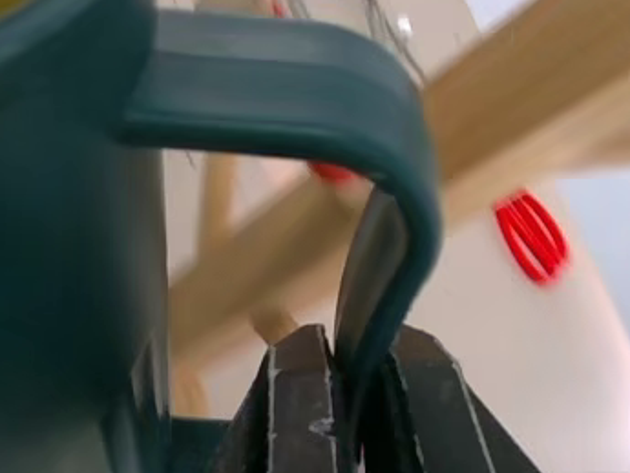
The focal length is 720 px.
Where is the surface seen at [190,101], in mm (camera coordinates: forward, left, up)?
(61, 11, 11)

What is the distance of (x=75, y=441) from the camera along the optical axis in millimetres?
78

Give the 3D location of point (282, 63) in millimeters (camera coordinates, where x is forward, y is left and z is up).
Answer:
(66, 3, 16)

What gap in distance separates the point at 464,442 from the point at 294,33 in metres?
0.042

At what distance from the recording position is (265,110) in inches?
2.39

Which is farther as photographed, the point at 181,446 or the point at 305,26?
the point at 181,446

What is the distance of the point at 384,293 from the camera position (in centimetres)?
7.2

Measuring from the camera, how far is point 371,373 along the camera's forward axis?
0.255 feet

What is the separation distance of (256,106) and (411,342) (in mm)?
34

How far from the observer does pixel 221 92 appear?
6.2 cm

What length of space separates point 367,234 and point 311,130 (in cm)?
1.8

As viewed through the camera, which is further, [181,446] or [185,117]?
[181,446]

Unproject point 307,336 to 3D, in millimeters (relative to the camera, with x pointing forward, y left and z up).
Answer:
(82, 1, -12)

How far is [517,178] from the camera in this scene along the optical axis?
127 mm

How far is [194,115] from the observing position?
61mm

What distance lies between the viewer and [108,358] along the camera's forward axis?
0.077 metres

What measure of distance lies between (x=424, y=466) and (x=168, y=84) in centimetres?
4.1

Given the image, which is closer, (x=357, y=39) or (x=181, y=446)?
(x=357, y=39)

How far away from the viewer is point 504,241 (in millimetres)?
496

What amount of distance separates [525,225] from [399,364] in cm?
46.8
